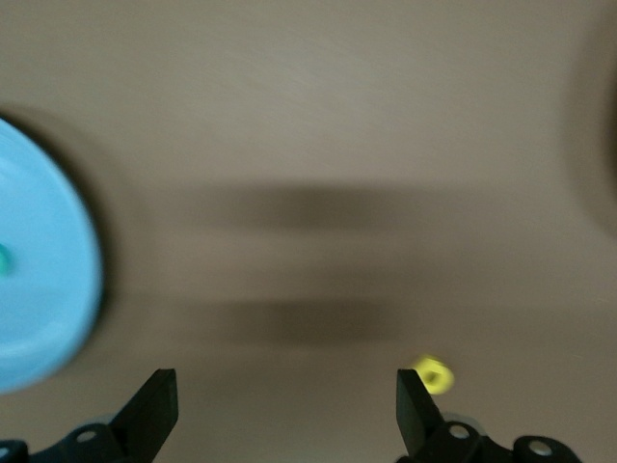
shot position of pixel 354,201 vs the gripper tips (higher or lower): higher
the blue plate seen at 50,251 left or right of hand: left
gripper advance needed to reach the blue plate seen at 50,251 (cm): 9.3
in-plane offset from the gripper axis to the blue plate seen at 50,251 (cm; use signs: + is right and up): [-16.9, 4.4]
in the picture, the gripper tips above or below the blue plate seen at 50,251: below
